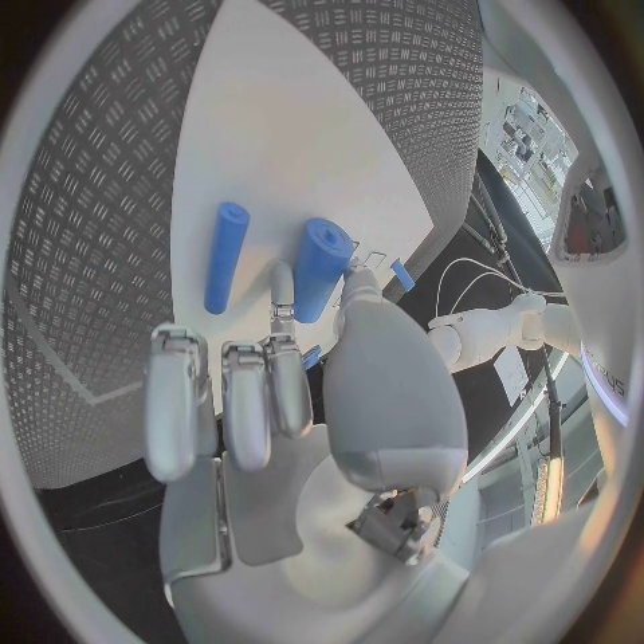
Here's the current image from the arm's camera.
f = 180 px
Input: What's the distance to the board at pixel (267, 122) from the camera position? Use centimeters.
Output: About 5.4 centimeters.
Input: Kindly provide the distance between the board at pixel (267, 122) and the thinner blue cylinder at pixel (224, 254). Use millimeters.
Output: About 49 millimeters apart.
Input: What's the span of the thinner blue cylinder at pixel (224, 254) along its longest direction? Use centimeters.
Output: 4.8 centimeters.
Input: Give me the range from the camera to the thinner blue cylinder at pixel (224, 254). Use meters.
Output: Estimated at 0.072 meters.
